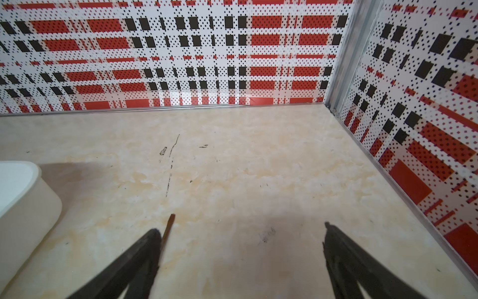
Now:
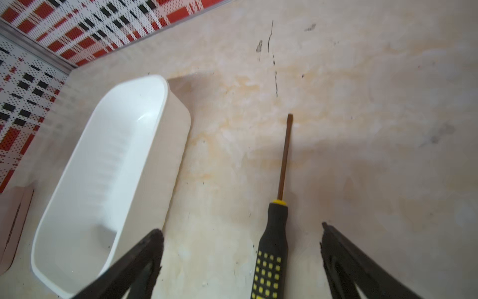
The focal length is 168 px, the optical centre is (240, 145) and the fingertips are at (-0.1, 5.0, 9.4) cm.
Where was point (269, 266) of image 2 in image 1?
out of view
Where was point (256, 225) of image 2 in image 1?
out of view
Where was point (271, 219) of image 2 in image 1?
out of view
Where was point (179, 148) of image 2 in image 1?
[24, 252]
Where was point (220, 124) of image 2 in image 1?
[97, 222]
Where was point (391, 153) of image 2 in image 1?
[241, 251]
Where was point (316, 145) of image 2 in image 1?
[188, 245]
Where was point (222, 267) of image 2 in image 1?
out of view
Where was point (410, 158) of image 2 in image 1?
[251, 256]
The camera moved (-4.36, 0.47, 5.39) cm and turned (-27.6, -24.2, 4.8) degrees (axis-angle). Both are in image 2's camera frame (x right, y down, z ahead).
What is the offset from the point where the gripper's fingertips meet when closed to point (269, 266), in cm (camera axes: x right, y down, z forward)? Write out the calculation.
In image 1: out of view, so can't triangulate
Estimated depth: about 14.5 cm
Right of the camera: about 2.5 cm
Down from the camera: about 9.7 cm
Offset = (right, down, depth) - fingertips = (2.5, 9.7, 14.5) - (-0.1, 5.0, 9.4) = (2.6, 4.7, 5.1) cm
Between the fingers? no
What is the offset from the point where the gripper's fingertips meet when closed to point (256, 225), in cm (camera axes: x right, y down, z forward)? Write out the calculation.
In image 1: out of view, so can't triangulate
Estimated depth: about 17.4 cm
Right of the camera: about 1.7 cm
Down from the camera: about 7.8 cm
Offset = (right, down, depth) - fingertips = (1.7, 7.8, 17.4) - (-0.1, 5.0, 9.4) = (1.8, 2.8, 8.0) cm
Between the fingers? no
